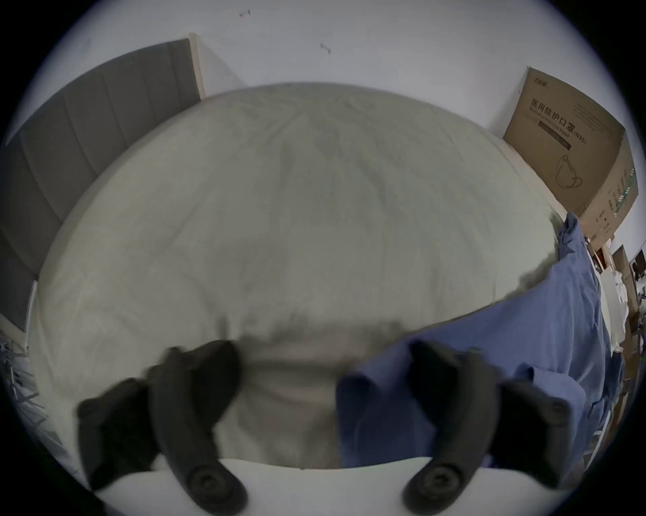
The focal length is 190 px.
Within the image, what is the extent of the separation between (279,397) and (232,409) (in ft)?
0.087

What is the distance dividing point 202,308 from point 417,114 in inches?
22.49

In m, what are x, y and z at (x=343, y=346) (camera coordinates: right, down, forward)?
(0.010, 0.045, 0.091)

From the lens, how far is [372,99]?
39.2 cm

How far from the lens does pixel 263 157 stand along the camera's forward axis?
18.1 cm

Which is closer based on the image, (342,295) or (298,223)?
(342,295)

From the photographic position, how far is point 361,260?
0.118 meters

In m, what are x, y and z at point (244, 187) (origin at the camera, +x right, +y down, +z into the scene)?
(-0.070, -0.064, 0.153)

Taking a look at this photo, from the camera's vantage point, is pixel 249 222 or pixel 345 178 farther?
pixel 345 178

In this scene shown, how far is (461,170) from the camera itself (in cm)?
20.2

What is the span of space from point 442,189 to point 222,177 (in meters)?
0.225

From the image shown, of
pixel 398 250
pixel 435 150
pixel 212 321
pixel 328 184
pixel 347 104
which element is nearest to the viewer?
pixel 212 321

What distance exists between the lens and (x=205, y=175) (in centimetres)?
16.6

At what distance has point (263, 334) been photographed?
0.093 m

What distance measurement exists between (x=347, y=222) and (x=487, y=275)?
0.121 metres

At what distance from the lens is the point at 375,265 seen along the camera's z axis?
117 millimetres

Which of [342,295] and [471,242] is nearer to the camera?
[342,295]

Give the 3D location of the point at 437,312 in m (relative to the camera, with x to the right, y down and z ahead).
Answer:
(0.070, 0.033, 0.101)

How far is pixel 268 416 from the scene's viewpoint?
0.230 feet

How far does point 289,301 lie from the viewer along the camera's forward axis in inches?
4.05

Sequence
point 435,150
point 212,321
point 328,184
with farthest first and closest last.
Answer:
point 435,150 > point 328,184 > point 212,321

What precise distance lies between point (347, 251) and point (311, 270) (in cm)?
2.6
